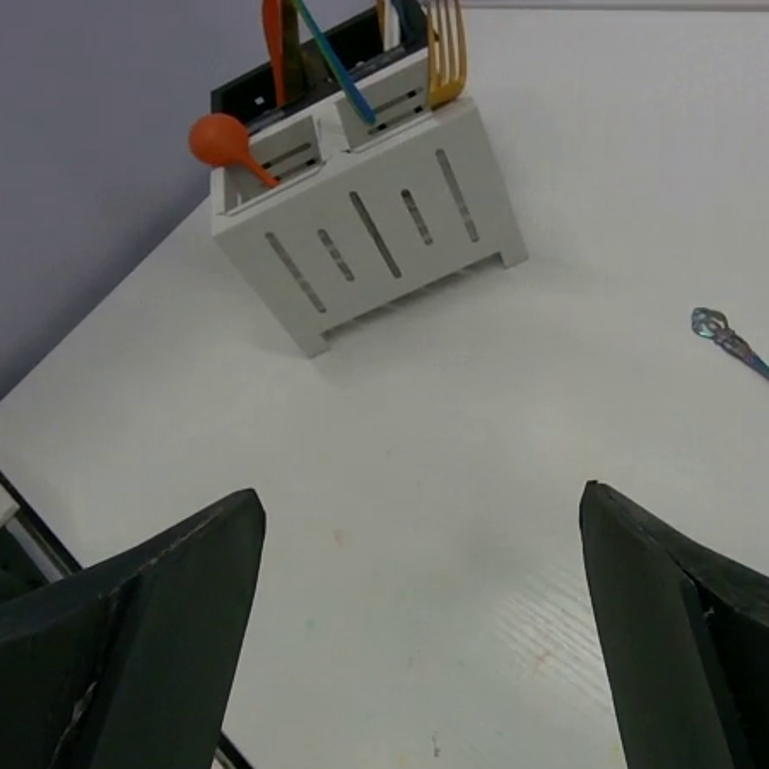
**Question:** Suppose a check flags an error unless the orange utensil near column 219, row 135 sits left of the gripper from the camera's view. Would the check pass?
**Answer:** yes

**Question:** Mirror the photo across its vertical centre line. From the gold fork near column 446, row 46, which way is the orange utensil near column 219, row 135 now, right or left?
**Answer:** right

